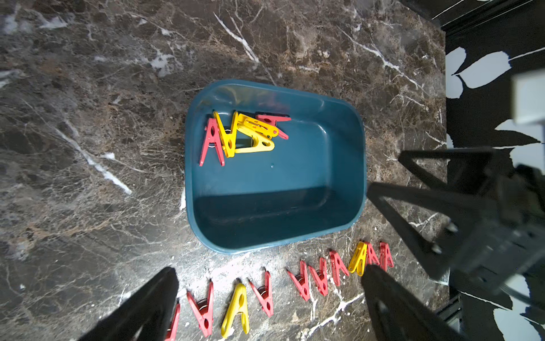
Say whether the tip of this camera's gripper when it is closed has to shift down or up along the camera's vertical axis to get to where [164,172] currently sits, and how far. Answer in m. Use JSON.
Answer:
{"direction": "up", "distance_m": 0.043}

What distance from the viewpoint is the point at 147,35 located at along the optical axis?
21.6cm

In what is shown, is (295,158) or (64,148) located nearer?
(64,148)

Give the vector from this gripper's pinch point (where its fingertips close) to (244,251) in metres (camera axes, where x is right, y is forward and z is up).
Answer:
(-0.024, 0.098, -0.031)

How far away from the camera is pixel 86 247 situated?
19.0 centimetres

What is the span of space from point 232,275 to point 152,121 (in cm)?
20.6

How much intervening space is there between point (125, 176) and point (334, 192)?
28.7cm

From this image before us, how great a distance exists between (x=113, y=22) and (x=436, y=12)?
735 millimetres

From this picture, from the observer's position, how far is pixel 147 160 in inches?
8.44

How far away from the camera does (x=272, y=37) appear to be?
0.29 m

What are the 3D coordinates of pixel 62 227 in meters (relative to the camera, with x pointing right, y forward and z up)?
(-0.196, 0.182, -0.055)

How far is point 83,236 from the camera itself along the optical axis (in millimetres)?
189

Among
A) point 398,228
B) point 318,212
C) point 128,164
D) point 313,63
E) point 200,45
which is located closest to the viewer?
point 398,228

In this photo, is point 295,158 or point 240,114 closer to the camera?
point 240,114

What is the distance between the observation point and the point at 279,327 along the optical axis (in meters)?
0.29

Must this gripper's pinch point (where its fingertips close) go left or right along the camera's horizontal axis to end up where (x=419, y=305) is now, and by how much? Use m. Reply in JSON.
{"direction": "right", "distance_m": 0.053}

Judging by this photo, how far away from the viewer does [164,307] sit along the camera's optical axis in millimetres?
85

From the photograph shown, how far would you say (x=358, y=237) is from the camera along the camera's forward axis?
371 mm

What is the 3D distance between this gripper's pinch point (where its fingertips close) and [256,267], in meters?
0.20

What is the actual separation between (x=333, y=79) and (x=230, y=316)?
0.38 m

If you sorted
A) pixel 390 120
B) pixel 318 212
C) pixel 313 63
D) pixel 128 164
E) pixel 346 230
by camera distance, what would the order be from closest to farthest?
pixel 128 164, pixel 318 212, pixel 313 63, pixel 346 230, pixel 390 120

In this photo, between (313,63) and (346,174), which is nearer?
(346,174)

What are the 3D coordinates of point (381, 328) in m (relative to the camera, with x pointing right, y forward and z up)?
(0.049, 0.082, -0.066)

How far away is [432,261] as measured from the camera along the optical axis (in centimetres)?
14.4

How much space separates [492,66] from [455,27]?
0.476 ft

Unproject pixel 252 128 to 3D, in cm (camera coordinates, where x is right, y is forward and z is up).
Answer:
(-2.0, 25.4, 4.6)

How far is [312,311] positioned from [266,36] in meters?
0.41
